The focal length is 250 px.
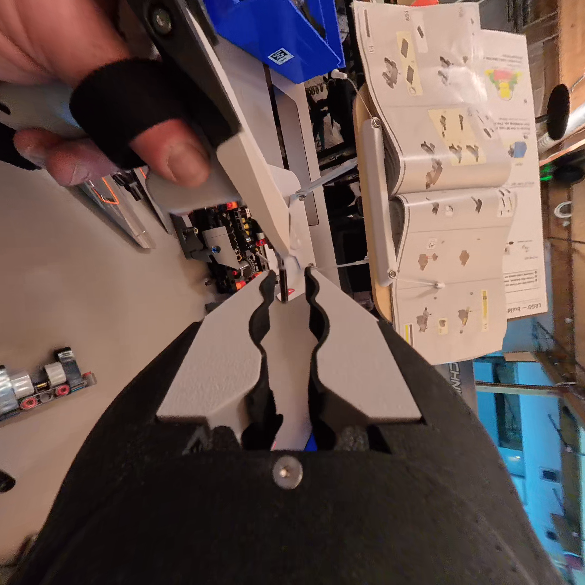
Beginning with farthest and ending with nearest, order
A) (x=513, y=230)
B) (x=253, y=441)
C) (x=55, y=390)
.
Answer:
(x=513, y=230), (x=253, y=441), (x=55, y=390)

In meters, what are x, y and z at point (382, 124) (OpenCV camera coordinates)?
(0.112, -0.209, 0.322)

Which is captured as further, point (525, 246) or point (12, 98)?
point (525, 246)

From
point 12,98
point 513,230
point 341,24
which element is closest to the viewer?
point 12,98

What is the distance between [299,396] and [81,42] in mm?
451

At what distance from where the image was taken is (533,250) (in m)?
0.411

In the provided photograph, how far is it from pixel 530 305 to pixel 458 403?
19.09 inches

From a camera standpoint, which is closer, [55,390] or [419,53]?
[55,390]

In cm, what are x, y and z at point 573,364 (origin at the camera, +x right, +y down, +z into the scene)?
(531.0, 137.2, 486.0)

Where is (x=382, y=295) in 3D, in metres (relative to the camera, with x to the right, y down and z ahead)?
(0.123, 0.004, 0.351)

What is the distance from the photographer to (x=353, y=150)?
188.9 cm

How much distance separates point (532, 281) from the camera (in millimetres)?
412

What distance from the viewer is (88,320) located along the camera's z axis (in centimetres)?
19.3

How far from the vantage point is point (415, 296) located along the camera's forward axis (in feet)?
1.171

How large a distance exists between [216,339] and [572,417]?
7.592 m

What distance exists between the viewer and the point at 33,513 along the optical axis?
15.7cm

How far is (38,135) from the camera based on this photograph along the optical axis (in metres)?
0.117

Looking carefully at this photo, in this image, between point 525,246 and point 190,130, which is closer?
point 190,130

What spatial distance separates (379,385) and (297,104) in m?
0.642

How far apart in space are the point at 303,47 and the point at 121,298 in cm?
48.2

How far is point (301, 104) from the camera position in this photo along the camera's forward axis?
569 millimetres

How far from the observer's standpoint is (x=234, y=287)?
11.67 inches
